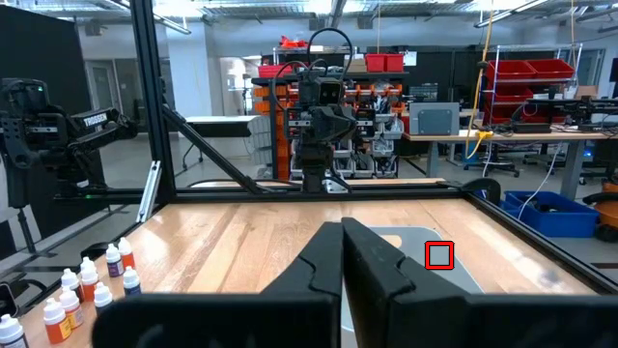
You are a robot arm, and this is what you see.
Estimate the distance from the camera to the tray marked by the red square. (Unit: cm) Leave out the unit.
36.1
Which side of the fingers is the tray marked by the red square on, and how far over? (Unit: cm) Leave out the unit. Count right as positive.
13.9
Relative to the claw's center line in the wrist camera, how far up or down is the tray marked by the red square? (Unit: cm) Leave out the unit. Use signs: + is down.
15.7
